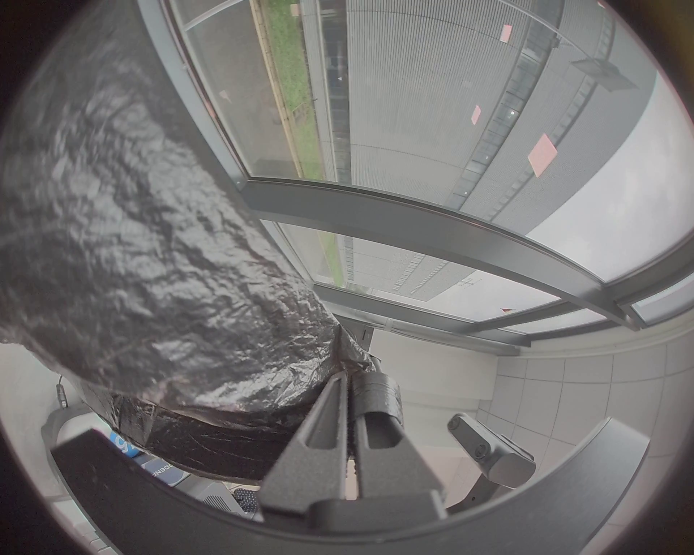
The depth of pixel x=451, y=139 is 0.359 m.
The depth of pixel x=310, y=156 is 0.535 m.
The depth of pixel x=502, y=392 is 2.135 m.
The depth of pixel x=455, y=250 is 0.538 m.
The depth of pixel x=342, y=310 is 2.216 m.
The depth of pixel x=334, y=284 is 1.792 m.
